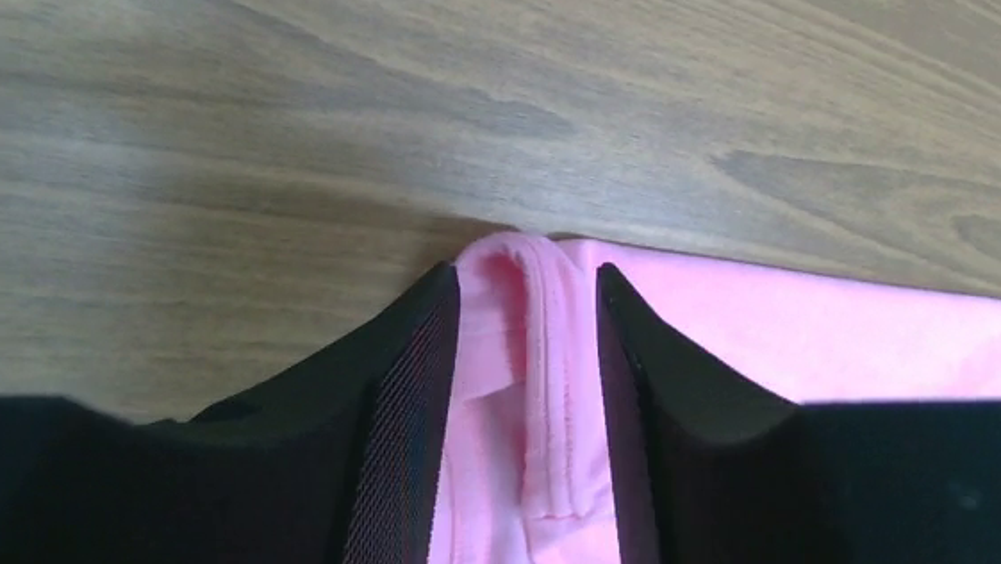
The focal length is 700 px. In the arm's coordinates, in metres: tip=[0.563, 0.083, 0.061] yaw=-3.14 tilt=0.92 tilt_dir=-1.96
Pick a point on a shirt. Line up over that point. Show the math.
Shirt: pixel (834, 334)
Spot straight below the gripper: (483, 252)
Gap right in the picture ≈ 0.137 m
Gap up in the picture ≈ -0.041 m
Picture right, in the arm's axes = (cos(yaw), sin(yaw)) = (cos(-3.14), sin(-3.14)) = (-1.000, -0.002)
Picture up, in the arm's axes = (-sin(yaw), cos(yaw)) = (0.002, -1.000)
Move = gap right * picture right + gap up * picture up = 0.137 * (-1.000, -0.002) + (-0.041) * (0.002, -1.000) = (-0.137, 0.041) m
Target = tip + move = (0.563, 0.083) + (-0.137, 0.041) = (0.426, 0.124) m
Distance to move = sqrt((-0.137)^2 + 0.041^2) = 0.143 m
Already lined up (within 0.02 m)? 0.143 >= 0.02, so no
